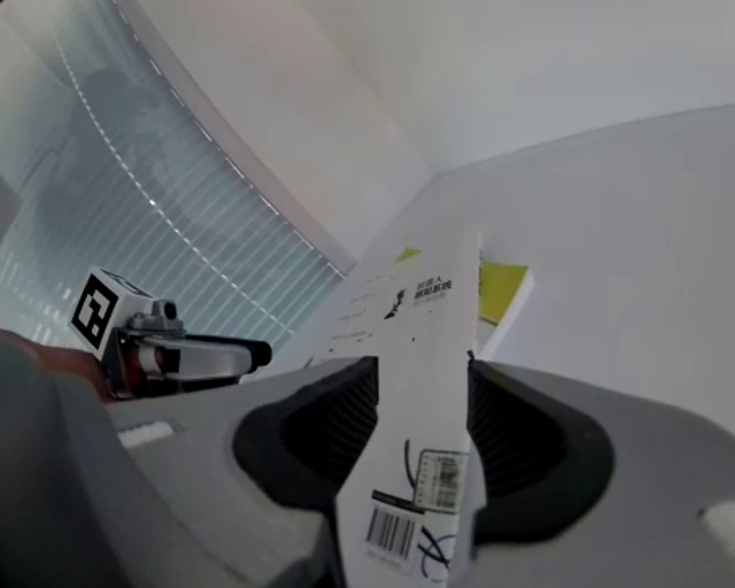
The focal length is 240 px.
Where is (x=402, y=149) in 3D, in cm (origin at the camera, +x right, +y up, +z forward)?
(6.7, 31.6, 46.8)

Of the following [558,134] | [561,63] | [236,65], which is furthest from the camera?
[236,65]

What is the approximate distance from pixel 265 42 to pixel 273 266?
46.0 centimetres

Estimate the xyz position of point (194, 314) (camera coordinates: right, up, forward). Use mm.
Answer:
(-333, -50, 444)

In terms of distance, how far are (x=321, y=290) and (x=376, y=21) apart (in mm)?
533

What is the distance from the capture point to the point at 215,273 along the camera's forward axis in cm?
44.1

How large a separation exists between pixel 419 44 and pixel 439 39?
0.127ft

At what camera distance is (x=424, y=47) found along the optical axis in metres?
0.276

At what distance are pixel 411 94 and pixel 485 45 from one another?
0.569 feet

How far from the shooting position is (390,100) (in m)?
0.404

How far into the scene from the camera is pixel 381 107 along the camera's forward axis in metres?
0.425

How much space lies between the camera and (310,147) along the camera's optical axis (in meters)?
0.429

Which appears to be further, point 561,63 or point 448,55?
point 448,55

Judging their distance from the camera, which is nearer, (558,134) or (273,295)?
(558,134)

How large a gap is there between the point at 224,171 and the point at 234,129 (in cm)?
8.2

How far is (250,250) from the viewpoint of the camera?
452mm

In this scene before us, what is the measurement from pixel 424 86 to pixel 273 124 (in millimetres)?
301

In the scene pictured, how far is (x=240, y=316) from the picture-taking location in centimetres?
47.4

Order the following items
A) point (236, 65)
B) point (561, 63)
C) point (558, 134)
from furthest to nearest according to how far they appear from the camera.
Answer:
1. point (236, 65)
2. point (558, 134)
3. point (561, 63)

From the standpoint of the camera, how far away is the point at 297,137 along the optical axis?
0.417m

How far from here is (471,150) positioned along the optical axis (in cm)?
39.6

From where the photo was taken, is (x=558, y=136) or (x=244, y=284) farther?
(x=244, y=284)

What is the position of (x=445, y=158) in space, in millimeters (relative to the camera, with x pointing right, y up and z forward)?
(160, 287, 446)
